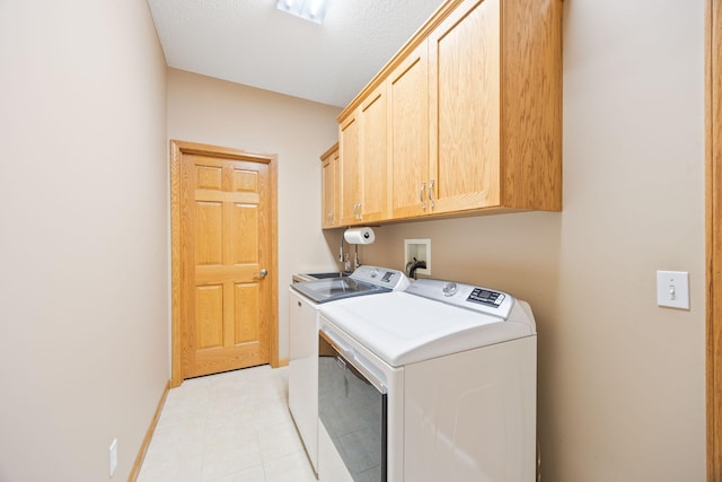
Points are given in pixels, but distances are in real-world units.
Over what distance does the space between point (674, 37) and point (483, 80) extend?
1.77 feet

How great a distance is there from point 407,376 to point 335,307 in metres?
0.61

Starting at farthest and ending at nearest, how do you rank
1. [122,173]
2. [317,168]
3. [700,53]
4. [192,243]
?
[317,168] → [192,243] → [122,173] → [700,53]

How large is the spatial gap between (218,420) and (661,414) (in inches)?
93.2

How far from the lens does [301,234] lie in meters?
2.98

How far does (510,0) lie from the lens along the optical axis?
98cm

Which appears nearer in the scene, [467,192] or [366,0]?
[467,192]

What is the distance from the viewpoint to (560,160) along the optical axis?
3.73 feet

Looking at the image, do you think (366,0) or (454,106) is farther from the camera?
(366,0)

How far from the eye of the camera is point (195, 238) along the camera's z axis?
2.60m

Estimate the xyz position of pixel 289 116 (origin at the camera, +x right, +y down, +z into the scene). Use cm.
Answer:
(-75, -130, 291)

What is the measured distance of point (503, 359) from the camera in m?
1.03

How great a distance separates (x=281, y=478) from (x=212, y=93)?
303cm

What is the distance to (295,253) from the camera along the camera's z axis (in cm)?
294

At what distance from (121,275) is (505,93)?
1.84 m

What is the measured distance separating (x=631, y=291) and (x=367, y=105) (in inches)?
65.1

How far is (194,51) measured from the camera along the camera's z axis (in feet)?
7.27

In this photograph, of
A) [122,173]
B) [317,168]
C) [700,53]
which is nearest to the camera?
[700,53]

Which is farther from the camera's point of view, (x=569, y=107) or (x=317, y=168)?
(x=317, y=168)

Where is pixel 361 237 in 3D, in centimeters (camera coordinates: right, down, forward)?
(0, -3, 207)

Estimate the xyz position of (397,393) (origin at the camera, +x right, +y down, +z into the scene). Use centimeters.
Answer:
(11, 45, 81)

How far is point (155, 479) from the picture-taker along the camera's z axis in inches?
58.1

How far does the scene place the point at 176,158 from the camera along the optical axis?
8.07ft
